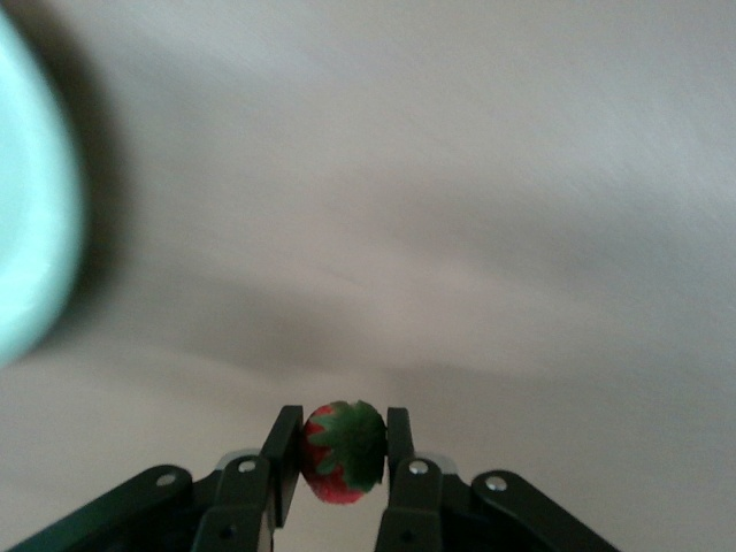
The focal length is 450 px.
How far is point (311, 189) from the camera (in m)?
0.19
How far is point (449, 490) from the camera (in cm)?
11.5
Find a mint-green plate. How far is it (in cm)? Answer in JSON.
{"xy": [41, 213], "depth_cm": 18.7}
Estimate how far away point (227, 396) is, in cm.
22.4
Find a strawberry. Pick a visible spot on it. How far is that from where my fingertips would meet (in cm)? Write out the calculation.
Where the fingertips would meet: at (343, 449), depth ≈ 16.4 cm
Strawberry: at (343, 436), depth ≈ 14.3 cm
Ahead = object depth − fingertip depth = 14.3 − 16.4 = -2.1 cm
Right of the fingertips ≈ 0.1 cm
Down from the fingertips ≈ -1.2 cm
Straight-line distance = √(ahead² + right² + down²) = √((-2.1)² + 0.1² + (-1.2)²) = 2.4 cm
